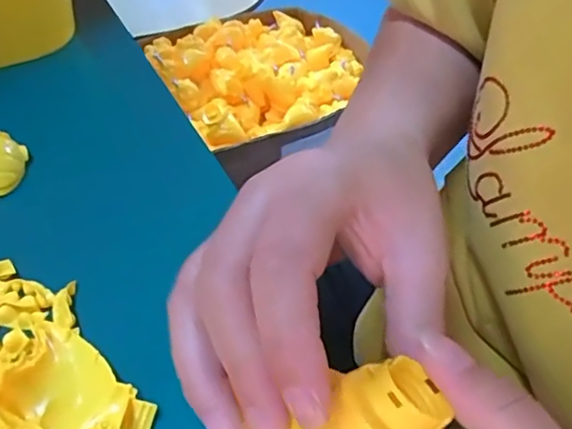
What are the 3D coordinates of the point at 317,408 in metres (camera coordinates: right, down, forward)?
(0.008, 0.052, 0.153)

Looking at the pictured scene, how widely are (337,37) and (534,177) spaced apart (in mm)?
917

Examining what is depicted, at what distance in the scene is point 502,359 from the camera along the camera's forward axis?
0.27 m

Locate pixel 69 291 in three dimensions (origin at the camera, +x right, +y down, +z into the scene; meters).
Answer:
(-0.108, 0.039, 0.287)

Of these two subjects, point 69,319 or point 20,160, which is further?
point 20,160

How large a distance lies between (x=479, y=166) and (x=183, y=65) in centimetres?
76.1

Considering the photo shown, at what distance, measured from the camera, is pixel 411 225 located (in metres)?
0.20

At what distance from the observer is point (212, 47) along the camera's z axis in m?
0.98

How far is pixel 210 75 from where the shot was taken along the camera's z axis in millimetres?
965

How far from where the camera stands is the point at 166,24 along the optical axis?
60.87 inches

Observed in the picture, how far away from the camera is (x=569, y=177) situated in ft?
0.70

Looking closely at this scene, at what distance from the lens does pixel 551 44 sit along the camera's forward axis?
0.21 metres

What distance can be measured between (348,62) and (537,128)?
82.7cm

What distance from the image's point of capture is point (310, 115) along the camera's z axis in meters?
0.92

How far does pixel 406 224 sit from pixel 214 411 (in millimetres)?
87

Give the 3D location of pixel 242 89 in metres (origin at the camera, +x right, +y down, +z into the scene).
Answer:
(-0.071, -0.201, 0.937)

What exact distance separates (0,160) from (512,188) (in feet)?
0.94

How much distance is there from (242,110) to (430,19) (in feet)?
2.03

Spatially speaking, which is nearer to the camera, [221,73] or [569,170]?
[569,170]

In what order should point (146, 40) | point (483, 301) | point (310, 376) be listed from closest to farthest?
point (310, 376) < point (483, 301) < point (146, 40)

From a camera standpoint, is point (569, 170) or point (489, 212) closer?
point (569, 170)

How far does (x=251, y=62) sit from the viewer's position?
0.92m

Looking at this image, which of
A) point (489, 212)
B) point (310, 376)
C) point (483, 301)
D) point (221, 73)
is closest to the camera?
point (310, 376)
